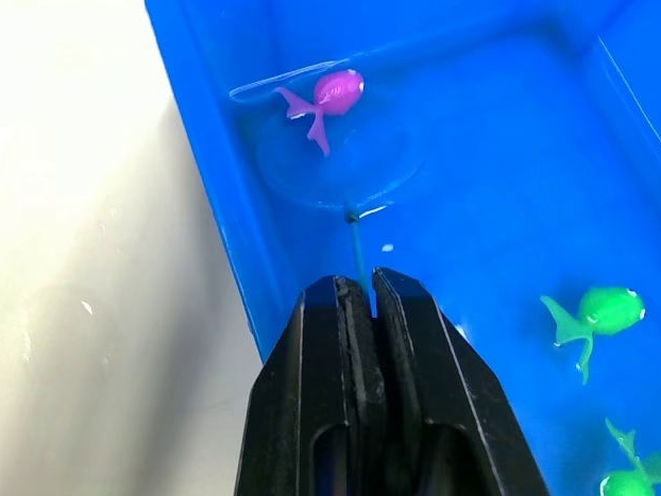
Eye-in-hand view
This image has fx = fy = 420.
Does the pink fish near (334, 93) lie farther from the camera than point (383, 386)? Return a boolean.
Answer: true
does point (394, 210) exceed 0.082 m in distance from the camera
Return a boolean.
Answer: true
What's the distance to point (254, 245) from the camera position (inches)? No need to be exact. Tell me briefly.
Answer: The z-distance from the camera to point (254, 245) is 4 in.
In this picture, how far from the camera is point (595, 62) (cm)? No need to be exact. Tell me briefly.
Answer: Point (595, 62) sits 20 cm from the camera.
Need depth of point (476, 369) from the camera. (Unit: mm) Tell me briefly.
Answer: Relative to the camera, point (476, 369) sits at a depth of 63 mm.
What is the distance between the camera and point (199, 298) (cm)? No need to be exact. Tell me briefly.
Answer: The range from the camera to point (199, 298) is 18 cm.
